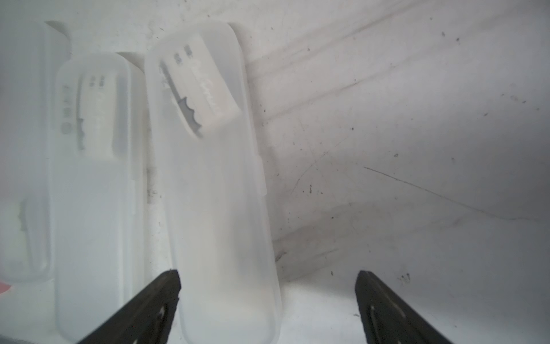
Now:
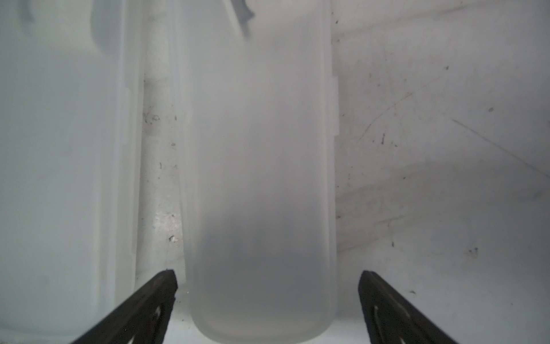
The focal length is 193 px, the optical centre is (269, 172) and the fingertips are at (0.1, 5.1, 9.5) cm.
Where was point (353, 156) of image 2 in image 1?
[289, 204]
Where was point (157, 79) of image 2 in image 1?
[154, 167]
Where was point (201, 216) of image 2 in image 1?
[183, 260]
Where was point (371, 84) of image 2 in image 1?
[295, 150]
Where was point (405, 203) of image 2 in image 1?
[337, 238]
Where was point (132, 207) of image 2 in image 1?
[143, 255]
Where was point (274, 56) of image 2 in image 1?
[220, 147]
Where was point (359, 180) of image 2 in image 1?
[296, 222]
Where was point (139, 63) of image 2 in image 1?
[142, 159]
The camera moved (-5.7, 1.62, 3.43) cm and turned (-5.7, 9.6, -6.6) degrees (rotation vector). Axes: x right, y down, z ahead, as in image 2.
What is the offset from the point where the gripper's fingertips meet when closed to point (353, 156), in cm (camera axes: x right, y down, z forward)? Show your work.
Same point in image 1: (289, 204)
Lens distortion: small
Without the rotation = (289, 204) rotated by (5.7, -9.6, 6.6) degrees = (254, 185)
Disparity in x = 254 - 353 = -99 px
Pixels from centre = 254 - 269 = -15 px
Depth = (focal length × move right - pixels from centre × move ahead) / disparity = (193 × (-5.7) - (-15) × 3.43) / (-99) = (-1100.1 - (-51.45)) / (-99) = -1048.65 / (-99) = 10.6 cm
Right of the camera = (x - centre x) × depth / focal length = (353 - 269) × 10.6 / 193 = 4.6 cm
Down from the camera = (y - centre y) × depth / focal length = (156 - 172) × 10.6 / 193 = -0.9 cm
From the fingertips = (right, down, depth) - fingertips = (4.6, -0.9, 10.6) - (0.1, 5.1, 9.5) = (4.5, -6.0, 1.1) cm
Between the fingers? no
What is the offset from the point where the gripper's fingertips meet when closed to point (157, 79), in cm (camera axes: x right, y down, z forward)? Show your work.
Same point in image 1: (154, 167)
Lens distortion: small
Without the rotation = (154, 167) rotated by (5.7, -9.6, 6.6) degrees = (106, 129)
Disparity in x = 106 - 157 = -51 px
Pixels from centre = 106 - 269 = -163 px
Depth = (focal length × move right - pixels from centre × move ahead) / disparity = (193 × (-5.7) - (-163) × 3.43) / (-51) = (-1100.1 - (-559.09)) / (-51) = -541.01 / (-51) = 10.6 cm
Right of the camera ≈ -6.2 cm
Down from the camera ≈ -4.7 cm
From the fingertips = (right, down, depth) - fingertips = (-6.2, -4.7, 10.6) - (0.1, 5.1, 9.5) = (-6.3, -9.8, 1.1) cm
Between the fingers? no
